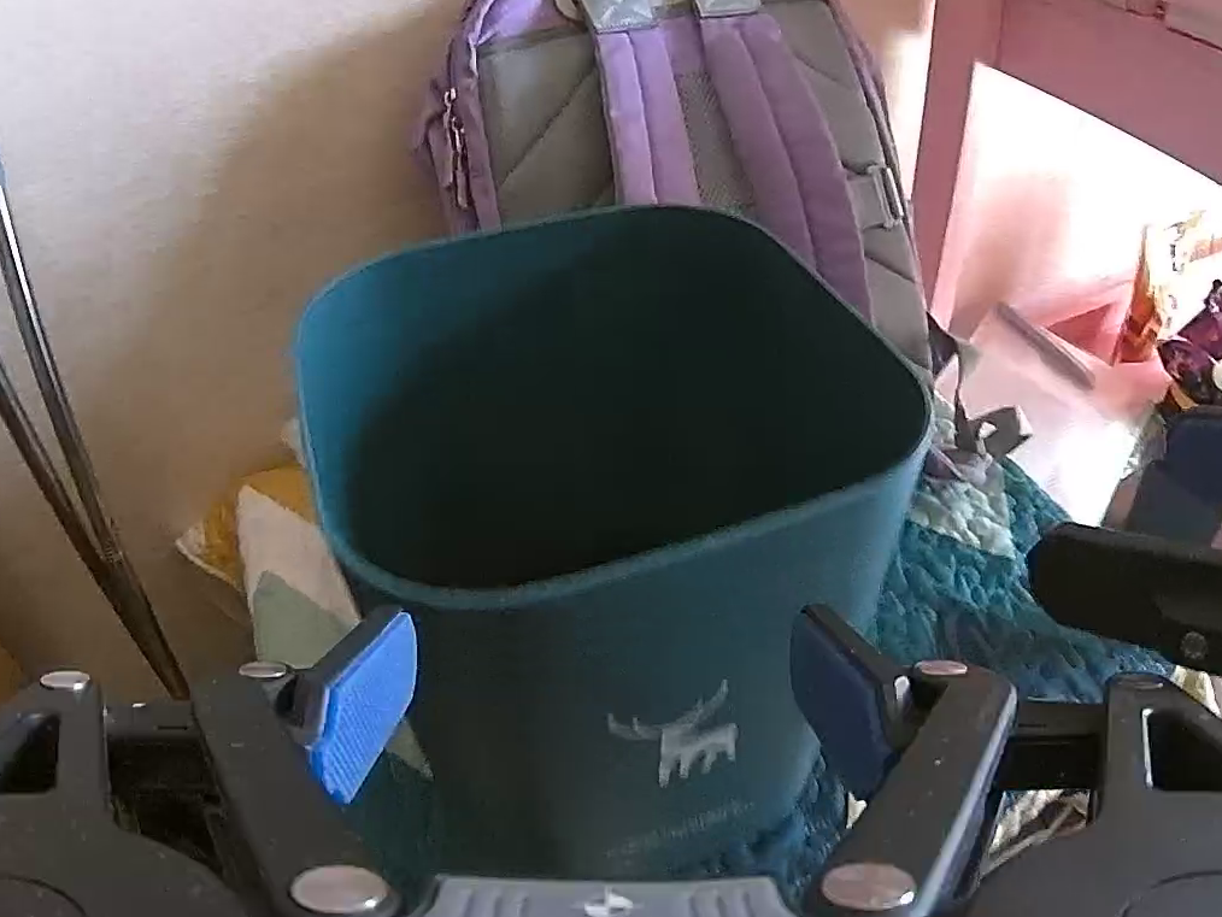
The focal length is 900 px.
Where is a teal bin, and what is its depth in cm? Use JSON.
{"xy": [603, 445], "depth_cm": 51.1}
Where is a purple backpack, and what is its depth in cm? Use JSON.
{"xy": [636, 69], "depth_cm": 55.1}
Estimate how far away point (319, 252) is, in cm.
64.9
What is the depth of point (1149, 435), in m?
0.90
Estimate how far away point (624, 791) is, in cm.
34.9
